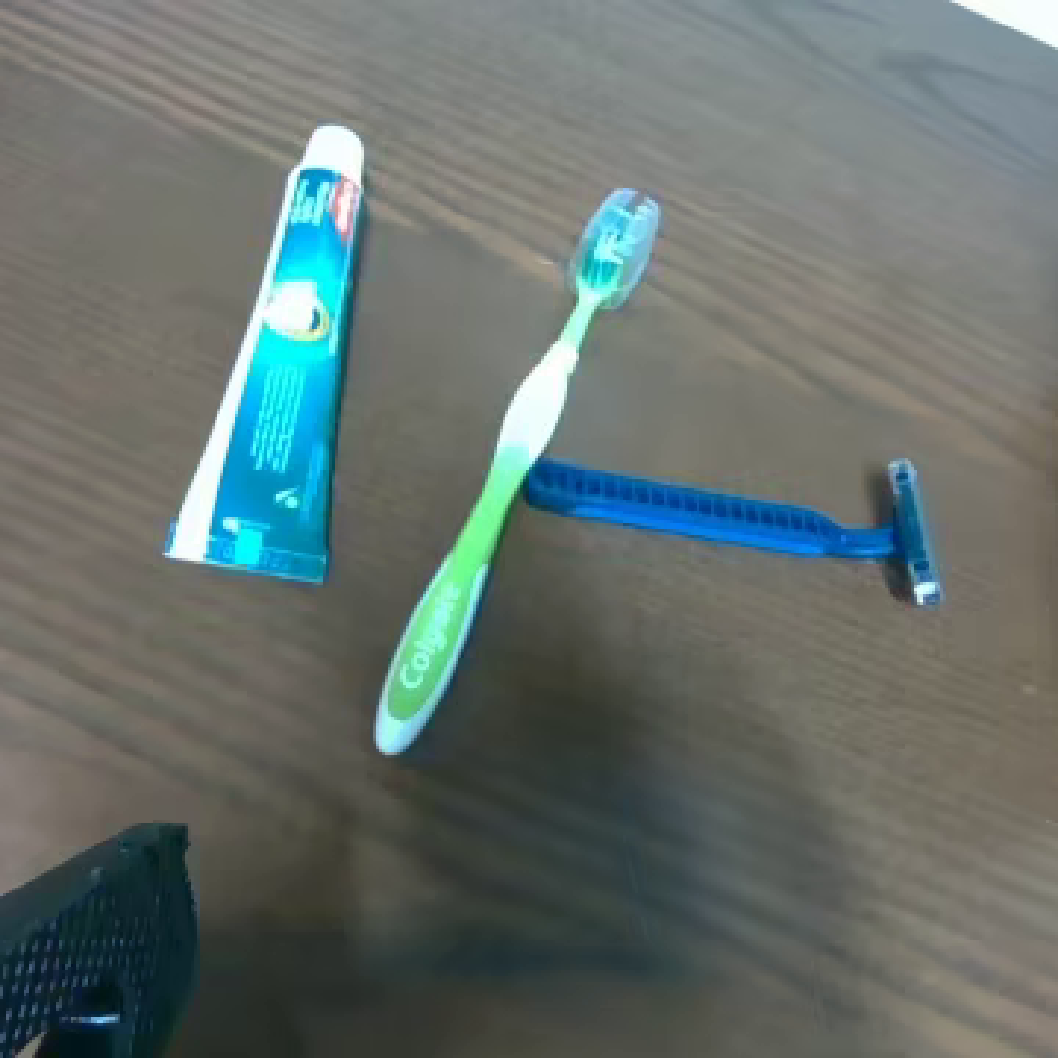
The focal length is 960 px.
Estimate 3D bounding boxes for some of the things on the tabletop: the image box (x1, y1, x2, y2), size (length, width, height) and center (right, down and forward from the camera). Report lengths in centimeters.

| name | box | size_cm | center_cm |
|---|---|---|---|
| blue toothpaste tube | [165, 126, 364, 582] | [13.7, 3.2, 2.4] | [-5.6, -5.0, 25.3] |
| green and white toothbrush | [376, 191, 658, 755] | [17.9, 2.0, 2.5] | [-0.1, -2.6, 25.0] |

